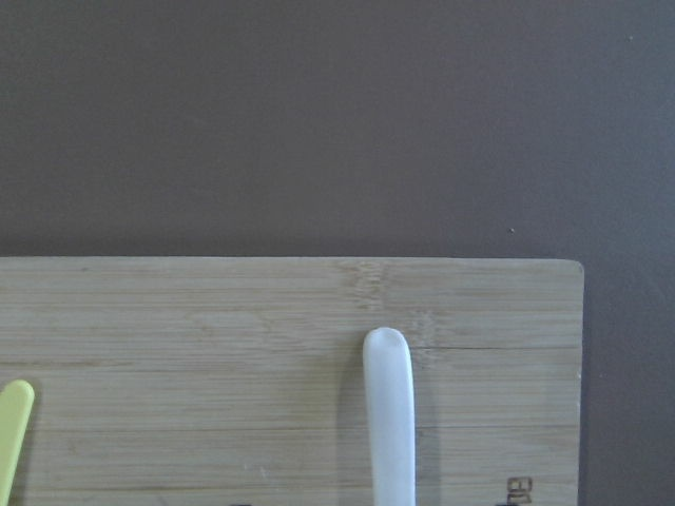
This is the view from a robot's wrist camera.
camera depth of the yellow knife at (12, 439) (cm): 17.7
distance camera to the spot at pixel (465, 402) (cm): 18.9
distance camera to the spot at pixel (111, 240) (cm): 19.6
the spot at pixel (465, 402) to the spot at pixel (591, 178) dist (cm): 10.8
d(the yellow knife at (12, 439), the spot at pixel (147, 152)) (cm): 11.7
Euclidean distance the spot at pixel (660, 484) to the spot at pixel (444, 124) (cm): 18.2
lens-to-spot at pixel (409, 284) distance (cm): 18.8
camera-to-spot at pixel (591, 178) distance (cm): 20.8
